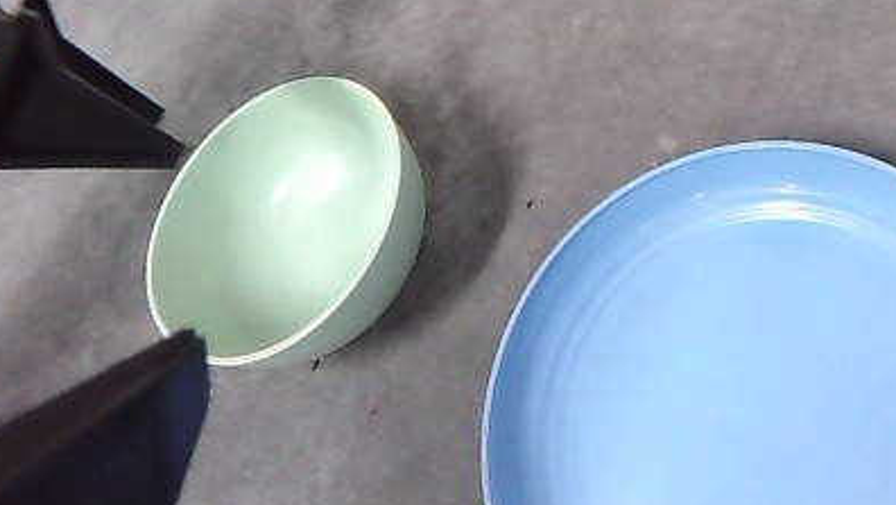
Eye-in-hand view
Prompt: How far ahead, along the approach direction, is the blue plate near 731,474 from the gripper fingers? Give it in inches. A rough figure will do. Say it as you would aloud.
Response: seven inches

Prompt: Estimate the sideways and vertical offset of the blue plate near 731,474 from the gripper's line of sight. Give it in inches. A rough figure will do. Say it as you would aloud.
Response: right: two inches and down: seven inches

Prompt: The green bowl near 288,220, relative to the gripper: left side or right side?
Response: left

Prompt: Along the tool's pointing axis, how far past the tip is the green bowl near 288,220? Give it in inches. A rough figure will do. Say it as you would aloud.
Response: fourteen inches

